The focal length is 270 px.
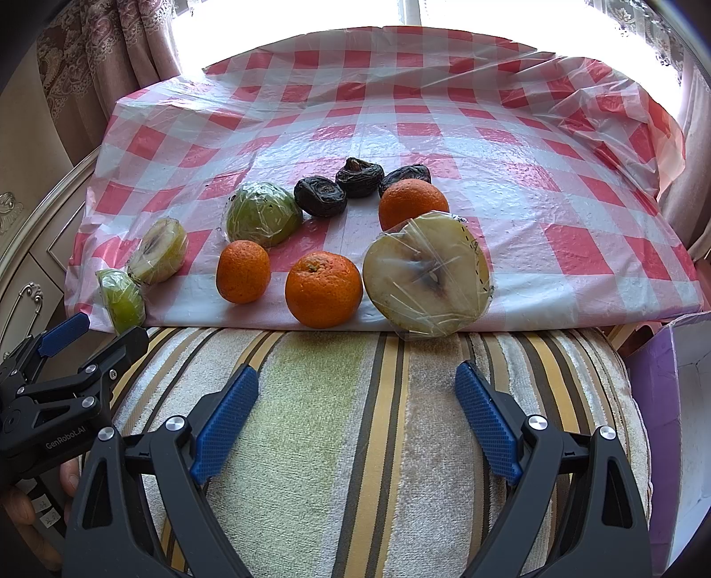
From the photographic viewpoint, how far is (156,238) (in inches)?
6.93

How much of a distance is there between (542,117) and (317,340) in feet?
1.882

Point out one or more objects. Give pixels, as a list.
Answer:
- purple box (667, 400)

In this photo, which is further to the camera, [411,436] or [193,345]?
[193,345]

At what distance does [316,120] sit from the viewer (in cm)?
37.3

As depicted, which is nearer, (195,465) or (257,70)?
(195,465)

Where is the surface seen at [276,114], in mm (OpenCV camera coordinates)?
(-156, -351, 430)

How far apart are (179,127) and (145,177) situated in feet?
0.363

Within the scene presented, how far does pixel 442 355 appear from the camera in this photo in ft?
0.411

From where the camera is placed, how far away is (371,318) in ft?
0.485

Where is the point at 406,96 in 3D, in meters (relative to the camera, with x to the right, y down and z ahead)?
(0.099, -0.395, 0.434)

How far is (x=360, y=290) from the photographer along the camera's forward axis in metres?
0.140

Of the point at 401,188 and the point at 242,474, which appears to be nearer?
the point at 242,474

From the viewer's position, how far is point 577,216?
0.607ft

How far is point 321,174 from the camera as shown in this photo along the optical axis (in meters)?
0.252

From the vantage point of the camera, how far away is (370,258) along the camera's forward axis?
0.139m

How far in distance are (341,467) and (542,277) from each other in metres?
0.164

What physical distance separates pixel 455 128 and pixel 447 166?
0.129 meters
